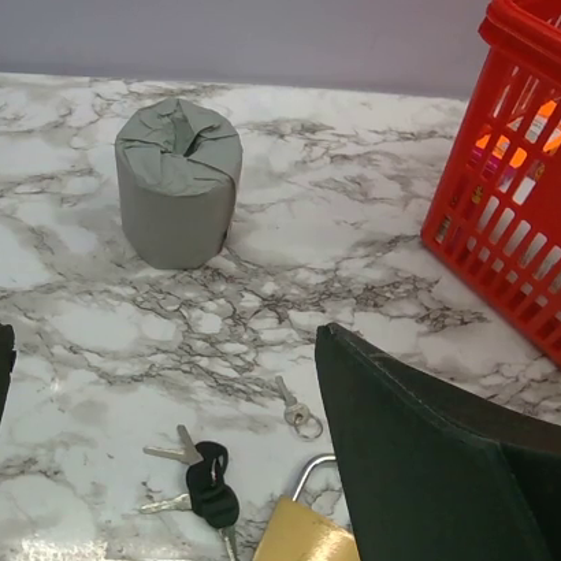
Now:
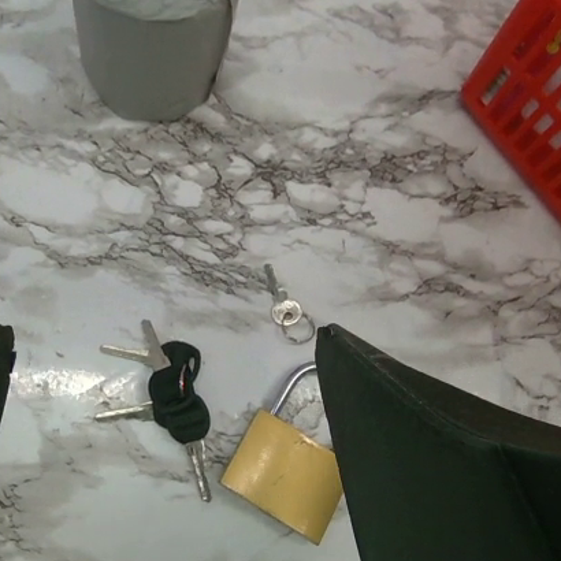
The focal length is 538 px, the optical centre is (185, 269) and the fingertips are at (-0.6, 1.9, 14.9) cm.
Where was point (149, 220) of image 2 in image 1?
[180, 345]
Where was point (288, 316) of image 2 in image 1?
[298, 417]
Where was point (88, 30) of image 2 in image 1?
[131, 206]
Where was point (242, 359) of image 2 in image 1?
[263, 455]
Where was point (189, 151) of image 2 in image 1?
[209, 290]
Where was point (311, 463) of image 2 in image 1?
[330, 541]
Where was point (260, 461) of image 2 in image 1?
[285, 542]
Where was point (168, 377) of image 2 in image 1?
[201, 470]
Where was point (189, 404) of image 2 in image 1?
[221, 491]
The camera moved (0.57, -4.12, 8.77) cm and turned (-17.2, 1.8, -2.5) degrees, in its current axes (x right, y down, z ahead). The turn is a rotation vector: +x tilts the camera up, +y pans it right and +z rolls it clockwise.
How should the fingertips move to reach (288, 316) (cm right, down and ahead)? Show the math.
Same point in image 1: (298, 417)
Lens distortion: small
With the camera's turn undone = (298, 417) rotated by (17.2, -1.8, 2.5) degrees = (274, 256)
Parallax in y = 256 - 316 = -60 px
Pixels from centre = 256 - 269 = -13 px
Depth = (focal length × move down - pixels from centre × move ahead) / parallax = (538 × (-4.12) - (-13) × 8.77) / (-60) = (-2216.56 - (-114.01)) / (-60) = -2102.55 / (-60) = 35.0 cm
Right of the camera = (x - centre x) × depth / focal length = (288 - 185) × 35.0 / 538 = 6.7 cm
Down from the camera = (y - centre y) × depth / focal length = (316 - 269) × 35.0 / 538 = 3.1 cm
Offset = (right, down, depth) - fingertips = (6.7, 3.1, 35.0) - (-0.6, 1.9, 14.9) = (7.3, 1.2, 20.1) cm
Between the fingers? no
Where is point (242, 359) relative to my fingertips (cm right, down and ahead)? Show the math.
Same point in image 1: (263, 455)
Lens distortion: small
With the camera's turn undone = (263, 455) rotated by (17.2, -1.8, 2.5) degrees = (238, 289)
Parallax in y = 289 - 359 = -70 px
Pixels from centre = 289 - 269 = 20 px
Depth = (focal length × move down - pixels from centre × move ahead) / parallax = (538 × (-4.12) - 20 × 8.77) / (-70) = (-2216.56 - 175.4) / (-70) = -2391.96 / (-70) = 34.2 cm
Right of the camera = (x - centre x) × depth / focal length = (242 - 185) × 34.2 / 538 = 3.6 cm
Down from the camera = (y - centre y) × depth / focal length = (359 - 269) × 34.2 / 538 = 5.7 cm
Offset = (right, down, depth) - fingertips = (3.6, 5.7, 34.2) - (-0.6, 1.9, 14.9) = (4.2, 3.8, 19.3) cm
Between the fingers? no
